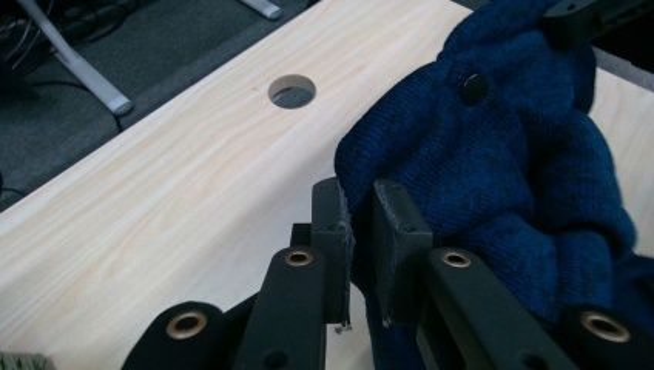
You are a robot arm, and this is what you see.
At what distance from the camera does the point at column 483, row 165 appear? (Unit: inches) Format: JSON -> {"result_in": 4.7}
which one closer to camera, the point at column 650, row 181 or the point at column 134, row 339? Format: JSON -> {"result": "point at column 134, row 339"}
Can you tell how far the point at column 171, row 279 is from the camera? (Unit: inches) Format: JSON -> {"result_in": 9.9}
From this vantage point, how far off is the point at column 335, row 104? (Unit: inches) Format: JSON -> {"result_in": 13.4}
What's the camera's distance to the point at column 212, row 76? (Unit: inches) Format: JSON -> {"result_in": 14.3}
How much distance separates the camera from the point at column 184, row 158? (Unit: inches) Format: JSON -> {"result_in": 12.1}
